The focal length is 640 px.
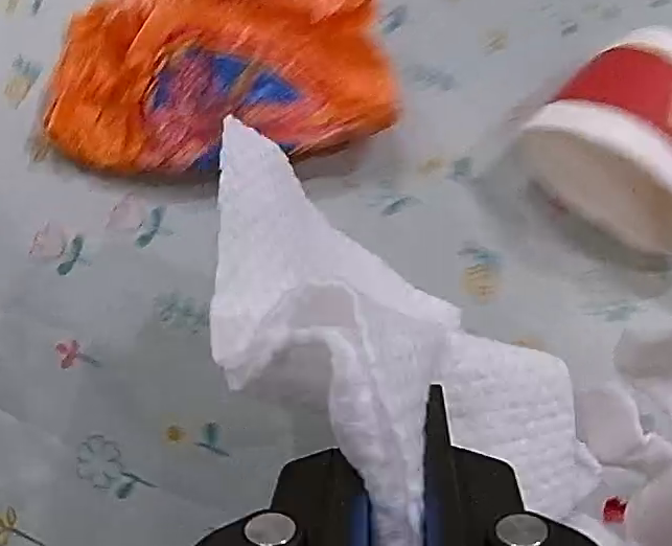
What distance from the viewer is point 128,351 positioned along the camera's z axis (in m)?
0.206

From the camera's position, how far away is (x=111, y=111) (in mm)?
218

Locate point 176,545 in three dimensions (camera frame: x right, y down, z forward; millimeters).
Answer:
(-52, 87, 189)

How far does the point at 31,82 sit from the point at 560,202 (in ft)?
0.722

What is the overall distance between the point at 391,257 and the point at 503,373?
99mm

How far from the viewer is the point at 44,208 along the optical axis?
0.710ft

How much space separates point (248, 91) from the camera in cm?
22.9

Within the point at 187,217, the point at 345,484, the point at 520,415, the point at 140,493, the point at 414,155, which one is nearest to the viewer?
the point at 345,484

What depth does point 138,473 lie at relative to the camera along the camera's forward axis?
19.4 centimetres

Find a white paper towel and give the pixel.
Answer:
(311, 292)

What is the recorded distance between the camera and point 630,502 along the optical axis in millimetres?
138

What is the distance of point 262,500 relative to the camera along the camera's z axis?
197mm

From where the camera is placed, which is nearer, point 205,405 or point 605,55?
point 205,405

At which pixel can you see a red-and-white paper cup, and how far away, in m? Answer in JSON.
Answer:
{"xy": [625, 145], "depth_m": 0.207}

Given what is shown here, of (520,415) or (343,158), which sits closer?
(520,415)

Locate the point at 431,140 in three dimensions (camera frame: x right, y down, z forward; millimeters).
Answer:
(37, -52, 247)

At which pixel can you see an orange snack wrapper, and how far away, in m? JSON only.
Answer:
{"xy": [217, 77], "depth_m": 0.226}

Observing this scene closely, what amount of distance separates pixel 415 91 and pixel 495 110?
35 millimetres

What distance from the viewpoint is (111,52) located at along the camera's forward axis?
0.220 m
